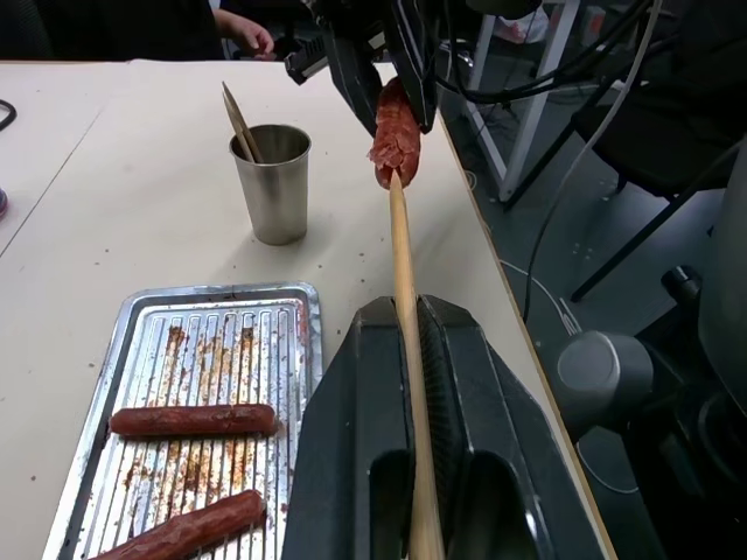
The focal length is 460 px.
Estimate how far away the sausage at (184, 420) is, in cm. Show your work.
Actual size ≈ 9.0 cm
Edge pixels: (110, 421), (274, 419)
Size in the image = √((274 - 110)² + (421 - 419)²) = 164 px
Depth = focal length · actual size / size in the image = 460 · 9.0 / 164 = 25.2 cm
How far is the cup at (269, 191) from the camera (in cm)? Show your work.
Actual size ≈ 9.6 cm
Edge pixels: (269, 125), (269, 244)
Size in the image = 244 - 125 = 119 px
Depth = focal length · actual size / size in the image = 460 · 9.6 / 119 = 37.1 cm
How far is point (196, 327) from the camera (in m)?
0.317
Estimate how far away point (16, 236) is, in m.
0.383
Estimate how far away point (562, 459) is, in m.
0.061
